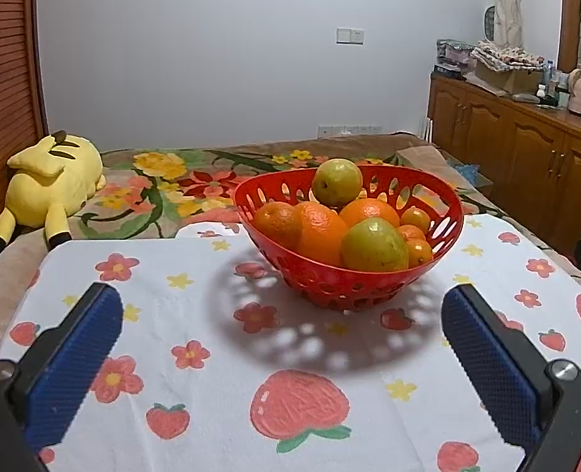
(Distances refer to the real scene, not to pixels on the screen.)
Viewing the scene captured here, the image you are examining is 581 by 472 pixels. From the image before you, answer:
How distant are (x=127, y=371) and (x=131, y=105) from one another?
2069 millimetres

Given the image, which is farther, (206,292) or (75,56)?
(75,56)

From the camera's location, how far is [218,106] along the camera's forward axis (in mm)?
2138

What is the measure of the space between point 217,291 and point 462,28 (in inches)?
99.52

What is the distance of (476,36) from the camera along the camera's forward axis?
7.094 ft

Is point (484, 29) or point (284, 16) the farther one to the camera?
point (484, 29)

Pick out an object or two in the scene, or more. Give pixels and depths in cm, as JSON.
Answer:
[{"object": "flower-print tablecloth", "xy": [224, 419], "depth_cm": 28.4}, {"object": "red slotted basket", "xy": [331, 281], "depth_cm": 32.9}, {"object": "yellow plush toy", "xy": [53, 180], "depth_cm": 87.9}, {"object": "wooden sideboard", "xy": [540, 161], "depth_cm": 147.6}]

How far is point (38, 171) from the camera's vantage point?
0.851 meters

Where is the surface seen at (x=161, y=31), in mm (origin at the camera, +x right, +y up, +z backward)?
(-714, 1107, -1832)

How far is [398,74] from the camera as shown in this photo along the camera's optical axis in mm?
2236

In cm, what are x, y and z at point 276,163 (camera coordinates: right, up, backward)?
(-5.1, 27.0, -143.6)

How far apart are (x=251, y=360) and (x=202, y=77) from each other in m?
2.014

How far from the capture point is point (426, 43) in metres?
2.150

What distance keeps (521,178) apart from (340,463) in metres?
1.796

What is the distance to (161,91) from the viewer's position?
2017 millimetres

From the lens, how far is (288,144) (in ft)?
5.243

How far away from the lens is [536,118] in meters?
1.450

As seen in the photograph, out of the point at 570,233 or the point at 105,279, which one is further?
the point at 570,233
